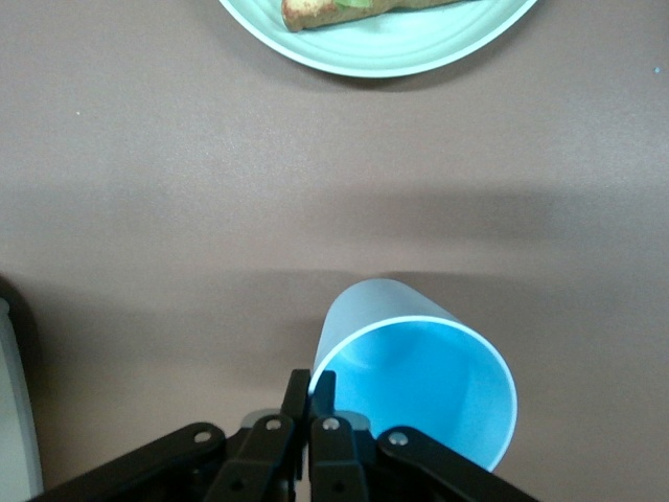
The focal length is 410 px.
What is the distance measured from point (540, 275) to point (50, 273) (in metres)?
0.304

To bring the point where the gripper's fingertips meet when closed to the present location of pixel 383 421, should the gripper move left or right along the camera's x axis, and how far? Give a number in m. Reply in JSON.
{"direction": "right", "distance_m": 0.031}

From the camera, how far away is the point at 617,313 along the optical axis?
0.238 metres

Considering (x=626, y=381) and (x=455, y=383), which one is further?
(x=626, y=381)

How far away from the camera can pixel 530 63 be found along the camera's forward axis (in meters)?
0.216

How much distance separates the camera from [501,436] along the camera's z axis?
5.29 inches

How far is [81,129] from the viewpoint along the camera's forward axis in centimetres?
23.9

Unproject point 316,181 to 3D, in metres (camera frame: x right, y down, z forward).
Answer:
(-0.013, -0.043, 0.236)

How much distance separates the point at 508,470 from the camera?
262mm

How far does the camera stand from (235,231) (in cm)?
24.5

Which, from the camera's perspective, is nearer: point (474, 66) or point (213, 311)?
point (474, 66)

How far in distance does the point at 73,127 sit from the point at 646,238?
0.340m

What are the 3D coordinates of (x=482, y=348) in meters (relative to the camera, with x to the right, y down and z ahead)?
(0.049, 0.032, 0.137)

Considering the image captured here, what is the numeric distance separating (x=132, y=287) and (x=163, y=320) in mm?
29

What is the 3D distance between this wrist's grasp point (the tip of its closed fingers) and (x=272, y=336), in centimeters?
9.7

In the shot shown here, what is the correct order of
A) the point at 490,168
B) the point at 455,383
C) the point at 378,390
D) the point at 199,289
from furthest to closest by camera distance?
the point at 199,289 → the point at 490,168 → the point at 378,390 → the point at 455,383

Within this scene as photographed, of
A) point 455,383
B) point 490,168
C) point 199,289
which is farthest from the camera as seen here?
point 199,289

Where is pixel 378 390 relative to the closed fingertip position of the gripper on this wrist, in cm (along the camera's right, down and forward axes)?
(3.1, 0.6, 4.1)

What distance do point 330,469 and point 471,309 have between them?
17.4cm

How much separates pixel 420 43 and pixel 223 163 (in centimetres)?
12.7

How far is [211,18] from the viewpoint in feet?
0.729

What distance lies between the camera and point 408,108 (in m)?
0.225

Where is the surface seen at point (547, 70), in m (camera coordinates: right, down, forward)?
(0.113, -0.100, 0.217)

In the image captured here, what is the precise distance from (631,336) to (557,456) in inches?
3.53

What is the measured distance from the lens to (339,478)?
88 mm

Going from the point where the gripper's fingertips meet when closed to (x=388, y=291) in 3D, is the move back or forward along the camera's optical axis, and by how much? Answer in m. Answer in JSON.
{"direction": "forward", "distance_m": 0.027}

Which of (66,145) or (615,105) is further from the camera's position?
(66,145)
